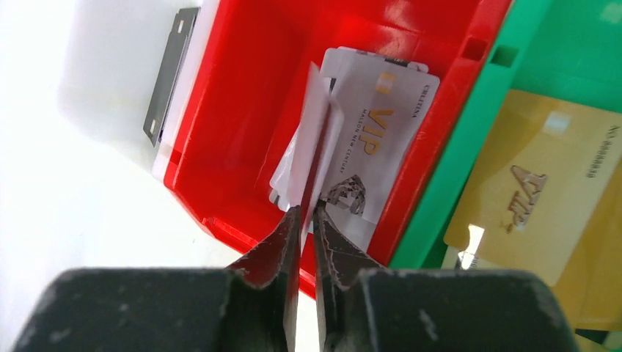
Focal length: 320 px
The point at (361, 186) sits 179 mm from the camera.
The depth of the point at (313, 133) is 154 mm.
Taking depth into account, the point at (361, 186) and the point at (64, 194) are 323 mm apart.
